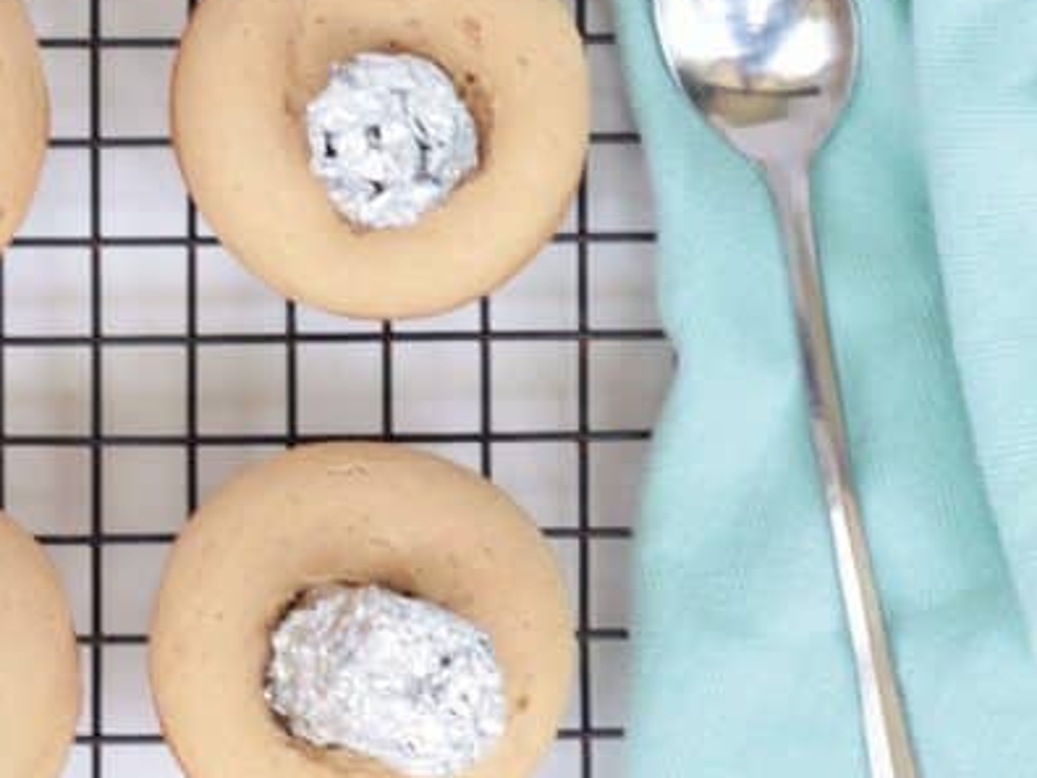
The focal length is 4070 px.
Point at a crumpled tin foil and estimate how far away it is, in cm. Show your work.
Location: (388, 679)
Opposite edges: (271, 640), (504, 719)
Span in the image = √((504 − 271)² + (719 − 640)²) = 246 px
True span ≈ 3.2 cm
Distance from the camera = focal length × true span ÷ span in the image = 4070 × 3.2 ÷ 246 = 52.9 cm
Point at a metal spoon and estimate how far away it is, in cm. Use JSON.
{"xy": [781, 111], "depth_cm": 56.7}
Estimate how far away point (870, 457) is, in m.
0.574
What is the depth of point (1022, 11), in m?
0.556
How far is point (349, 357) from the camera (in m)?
0.586
